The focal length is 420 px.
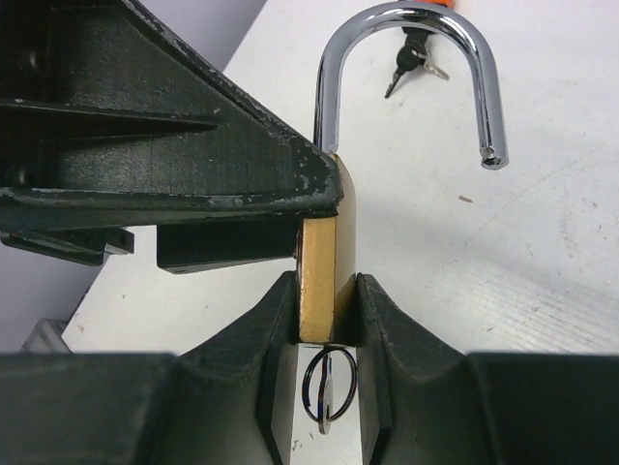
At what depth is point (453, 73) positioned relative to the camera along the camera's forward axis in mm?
381

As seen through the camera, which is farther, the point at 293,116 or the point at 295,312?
the point at 293,116

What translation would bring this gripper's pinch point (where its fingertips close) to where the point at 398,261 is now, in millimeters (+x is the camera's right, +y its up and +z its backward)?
(68, -6, -195)

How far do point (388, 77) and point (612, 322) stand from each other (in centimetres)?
29.5

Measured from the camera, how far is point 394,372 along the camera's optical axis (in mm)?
69

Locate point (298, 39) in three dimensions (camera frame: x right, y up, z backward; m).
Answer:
(-0.013, 0.238, -0.519)

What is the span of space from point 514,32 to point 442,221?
188 millimetres

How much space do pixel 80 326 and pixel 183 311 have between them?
6.93 inches

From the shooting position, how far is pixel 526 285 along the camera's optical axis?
0.286 meters

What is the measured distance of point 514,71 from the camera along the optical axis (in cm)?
34.9

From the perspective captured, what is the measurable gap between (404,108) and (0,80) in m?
0.349

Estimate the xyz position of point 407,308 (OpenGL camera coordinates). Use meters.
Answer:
(0.077, -0.060, -0.326)

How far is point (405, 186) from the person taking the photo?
366 millimetres

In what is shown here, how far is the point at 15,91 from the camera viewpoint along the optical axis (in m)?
0.102

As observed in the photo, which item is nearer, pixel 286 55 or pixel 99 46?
pixel 99 46

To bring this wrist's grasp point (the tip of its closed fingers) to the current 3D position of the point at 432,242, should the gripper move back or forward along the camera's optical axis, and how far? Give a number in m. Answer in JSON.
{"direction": "forward", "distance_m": 0.185}

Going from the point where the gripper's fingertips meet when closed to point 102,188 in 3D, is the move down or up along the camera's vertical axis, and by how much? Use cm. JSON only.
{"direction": "up", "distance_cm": 2.9}

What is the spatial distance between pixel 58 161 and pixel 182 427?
9.0 cm

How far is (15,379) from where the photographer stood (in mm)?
33

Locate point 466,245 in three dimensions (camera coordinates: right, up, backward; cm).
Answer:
(12.2, -1.0, -31.8)

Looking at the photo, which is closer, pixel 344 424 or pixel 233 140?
pixel 233 140

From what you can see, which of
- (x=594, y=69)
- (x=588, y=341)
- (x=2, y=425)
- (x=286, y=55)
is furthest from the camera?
(x=286, y=55)

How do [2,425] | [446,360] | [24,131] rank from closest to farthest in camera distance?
[2,425]
[446,360]
[24,131]

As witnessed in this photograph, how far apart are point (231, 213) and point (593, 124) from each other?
1.021 feet

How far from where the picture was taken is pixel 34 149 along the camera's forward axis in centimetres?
10.6

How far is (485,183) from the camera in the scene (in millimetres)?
328

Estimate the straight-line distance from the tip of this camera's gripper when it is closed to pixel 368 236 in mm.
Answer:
224
